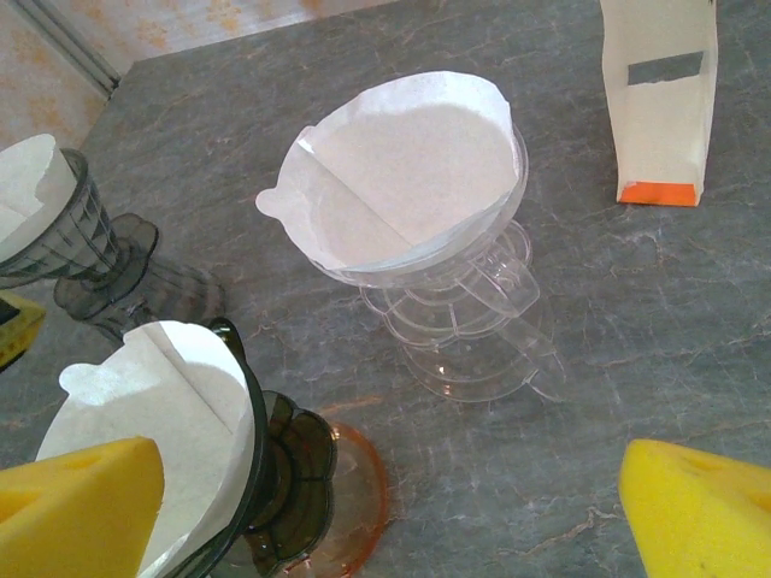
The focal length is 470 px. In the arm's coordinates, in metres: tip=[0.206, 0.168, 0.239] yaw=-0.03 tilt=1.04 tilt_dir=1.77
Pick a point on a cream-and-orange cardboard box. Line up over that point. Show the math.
Cream-and-orange cardboard box: at (659, 51)
Spot straight below the gripper: (532, 531)
Error right in the image ≈ 0.154 m
Error up in the image ≈ 0.334 m
Image right, in the arm's axes = (cos(yaw), sin(yaw)) = (cos(-0.03), sin(-0.03)) = (1.000, -0.030)
Image up, in the arm's axes = (-sin(yaw), cos(yaw)) = (0.030, 1.000)
Move = error right · image right + error up · image up = 0.154 · (1.000, -0.030) + 0.334 · (0.030, 1.000) = (0.164, 0.329) m
Goal = tip + move = (0.206, 0.168) + (0.164, 0.329) = (0.370, 0.497) m
Length of the move = √(0.164² + 0.329²) = 0.368 m
Lined up to begin with (within 0.02 m)? 0.368 ≥ 0.02, so no
